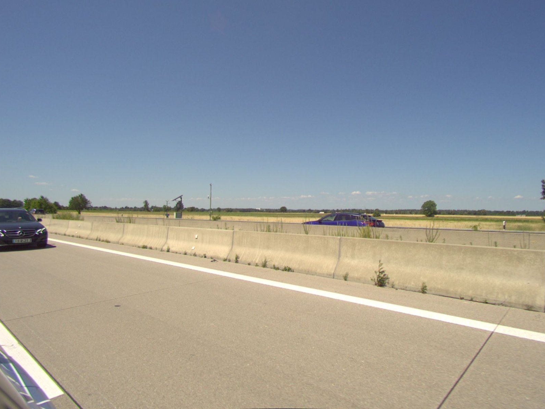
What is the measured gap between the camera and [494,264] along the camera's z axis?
5.17 m

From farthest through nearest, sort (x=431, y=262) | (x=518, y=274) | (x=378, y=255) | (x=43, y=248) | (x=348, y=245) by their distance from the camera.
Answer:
(x=43, y=248), (x=348, y=245), (x=378, y=255), (x=431, y=262), (x=518, y=274)

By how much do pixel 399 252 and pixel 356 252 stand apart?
89cm

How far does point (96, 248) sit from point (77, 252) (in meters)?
1.19

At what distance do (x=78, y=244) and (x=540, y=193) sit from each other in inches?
1317

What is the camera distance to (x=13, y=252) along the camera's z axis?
39.7ft

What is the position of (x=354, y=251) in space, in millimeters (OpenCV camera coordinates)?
(1671, 917, 6825)

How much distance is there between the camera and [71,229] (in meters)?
18.7

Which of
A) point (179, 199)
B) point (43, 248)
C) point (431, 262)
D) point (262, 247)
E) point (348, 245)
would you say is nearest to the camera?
point (431, 262)

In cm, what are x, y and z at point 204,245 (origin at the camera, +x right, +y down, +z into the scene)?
(-202, 119, 1029)

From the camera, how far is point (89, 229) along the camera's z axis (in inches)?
664

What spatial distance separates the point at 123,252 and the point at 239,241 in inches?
195

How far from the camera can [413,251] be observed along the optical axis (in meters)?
6.07

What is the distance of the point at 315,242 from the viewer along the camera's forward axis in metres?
7.58

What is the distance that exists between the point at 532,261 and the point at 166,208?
189ft

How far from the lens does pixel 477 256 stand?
532 centimetres

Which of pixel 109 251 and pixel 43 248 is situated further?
pixel 43 248

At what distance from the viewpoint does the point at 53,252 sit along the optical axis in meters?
12.0

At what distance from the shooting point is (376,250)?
6.53 meters

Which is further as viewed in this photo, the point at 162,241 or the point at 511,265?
the point at 162,241

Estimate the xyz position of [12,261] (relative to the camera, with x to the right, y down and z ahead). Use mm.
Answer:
(-7200, 1550, 9723)

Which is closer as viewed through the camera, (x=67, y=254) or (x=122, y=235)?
(x=67, y=254)

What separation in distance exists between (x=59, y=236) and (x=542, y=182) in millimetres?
35033
